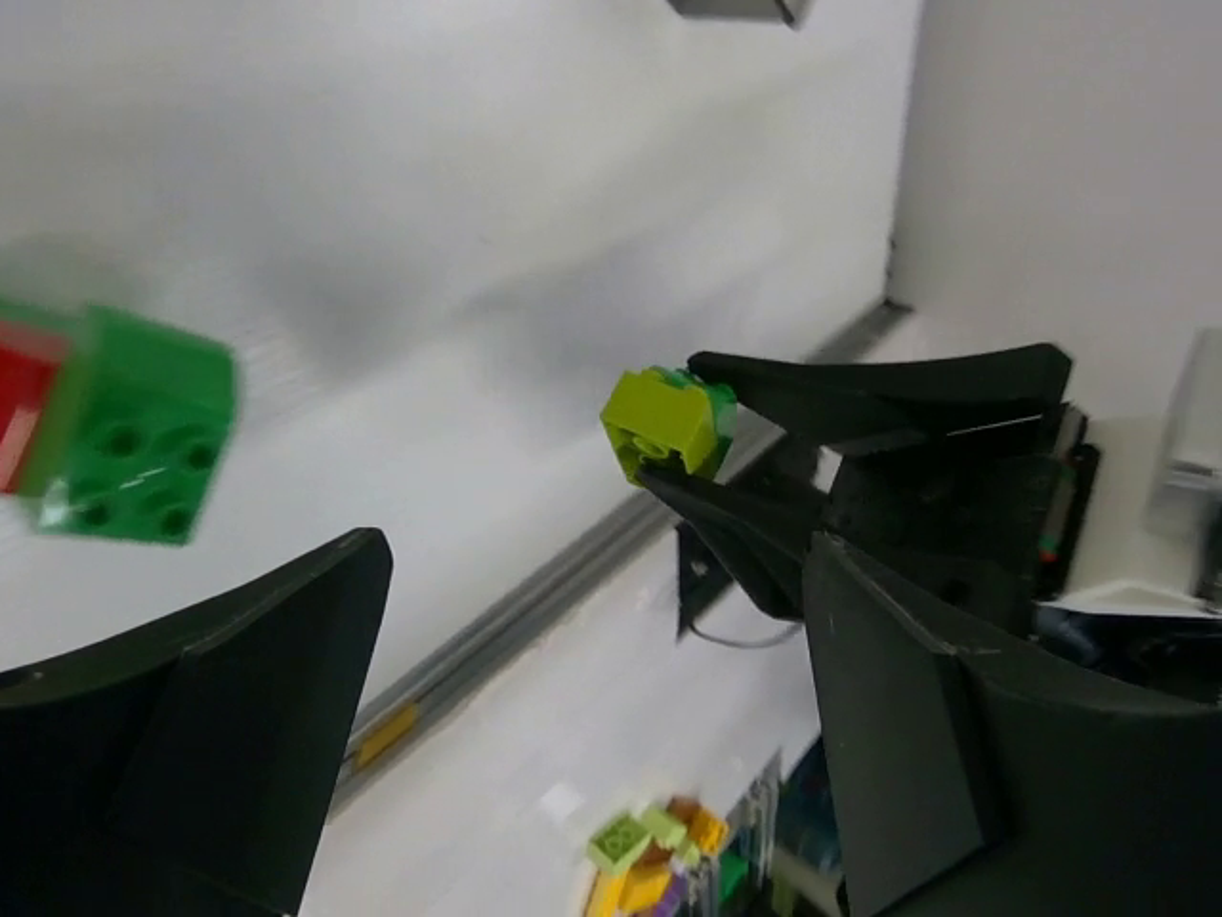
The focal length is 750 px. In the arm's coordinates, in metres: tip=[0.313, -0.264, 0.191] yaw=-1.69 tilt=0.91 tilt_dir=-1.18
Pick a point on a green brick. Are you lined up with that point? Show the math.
Green brick: pixel (138, 419)
Spot straight below the gripper: (206, 349)
Error right in the picture ≈ -0.049 m
Error up in the picture ≈ 0.019 m (measured in the arm's xy plane; from this camera angle, the point appears below the landing spot)
Picture right, in the arm's axes = (cos(yaw), sin(yaw)) = (cos(-1.69), sin(-1.69)) = (-0.119, -0.993)
Picture up, in the arm's axes = (-sin(yaw), cos(yaw)) = (0.993, -0.119)
Move = error right × picture right + error up × picture up = -0.049 × (-0.119, -0.993) + 0.019 × (0.993, -0.119) = (0.025, 0.046) m
Target = tip + move = (0.313, -0.264) + (0.025, 0.046) = (0.338, -0.218) m
Length of the move = √(0.025² + 0.046²) = 0.052 m
Lined up (within 0.02 m)? 0.052 ≥ 0.02, so no
